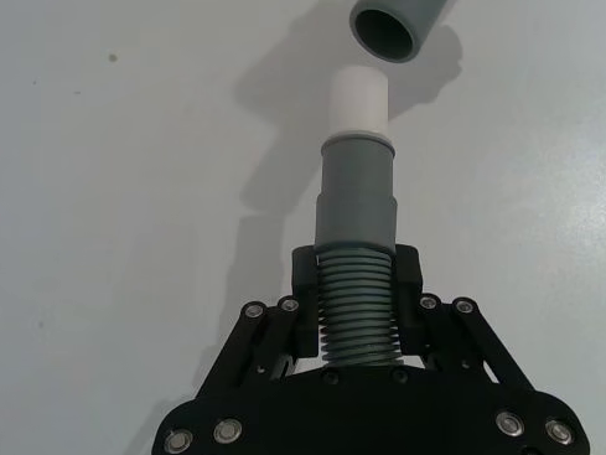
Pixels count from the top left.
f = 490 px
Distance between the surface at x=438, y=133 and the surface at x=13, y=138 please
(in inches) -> approx. 10.8 inches
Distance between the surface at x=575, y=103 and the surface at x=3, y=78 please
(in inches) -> approx. 15.0 inches
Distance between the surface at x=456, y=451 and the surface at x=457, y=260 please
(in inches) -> approx. 7.4 inches
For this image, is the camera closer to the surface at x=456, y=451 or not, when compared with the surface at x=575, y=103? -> yes
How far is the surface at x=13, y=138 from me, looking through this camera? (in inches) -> approx. 12.8 inches
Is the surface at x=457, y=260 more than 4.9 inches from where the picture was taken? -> yes
